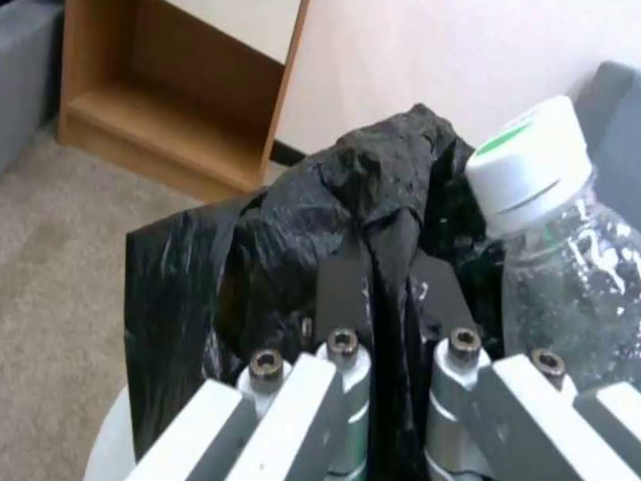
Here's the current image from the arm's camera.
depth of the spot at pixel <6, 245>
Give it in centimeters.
59.1 centimeters
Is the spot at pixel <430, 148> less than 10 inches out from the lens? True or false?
true
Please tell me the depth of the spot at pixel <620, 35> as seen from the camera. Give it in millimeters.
1084 millimeters
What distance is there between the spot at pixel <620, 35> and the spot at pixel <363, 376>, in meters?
1.406 meters
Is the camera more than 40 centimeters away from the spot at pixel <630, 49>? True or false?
true
